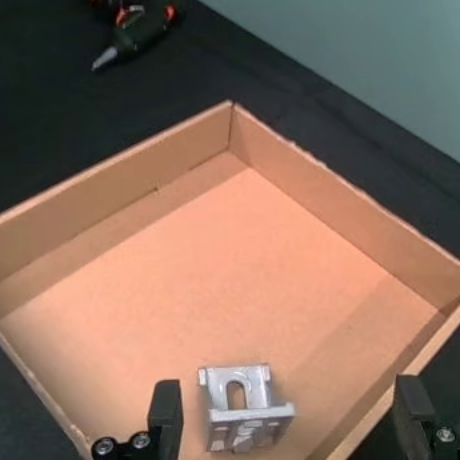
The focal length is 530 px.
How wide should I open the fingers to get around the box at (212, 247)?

200 millimeters.

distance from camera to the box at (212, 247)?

322 millimeters.

